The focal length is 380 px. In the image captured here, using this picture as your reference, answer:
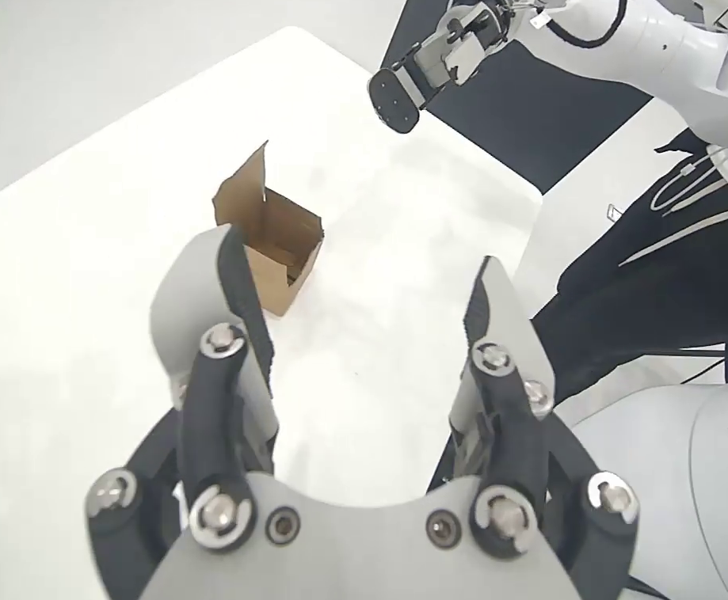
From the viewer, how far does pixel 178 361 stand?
0.297 feet

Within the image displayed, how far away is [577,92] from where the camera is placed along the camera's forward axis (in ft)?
3.303

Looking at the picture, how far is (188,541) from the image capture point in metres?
0.061

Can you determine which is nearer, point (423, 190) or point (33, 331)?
point (33, 331)

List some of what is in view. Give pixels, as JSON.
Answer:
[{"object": "carton", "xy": [277, 252]}]

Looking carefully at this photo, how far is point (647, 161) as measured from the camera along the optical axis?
2.306 m

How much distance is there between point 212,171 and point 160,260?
0.150 m

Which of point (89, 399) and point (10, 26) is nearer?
point (89, 399)

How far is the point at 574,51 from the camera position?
36.8 centimetres

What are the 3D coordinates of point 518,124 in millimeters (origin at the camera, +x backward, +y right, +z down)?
(-1159, 497, -561)

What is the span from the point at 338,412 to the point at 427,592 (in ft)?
1.274

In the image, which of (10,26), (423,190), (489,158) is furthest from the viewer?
(10,26)

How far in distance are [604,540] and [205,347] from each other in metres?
0.088

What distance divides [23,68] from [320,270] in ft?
5.108

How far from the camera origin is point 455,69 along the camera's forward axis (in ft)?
0.996

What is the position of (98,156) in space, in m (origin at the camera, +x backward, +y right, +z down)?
(-0.462, -0.344, -0.185)

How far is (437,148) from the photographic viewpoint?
0.660 meters

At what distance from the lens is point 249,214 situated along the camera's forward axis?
1.310ft
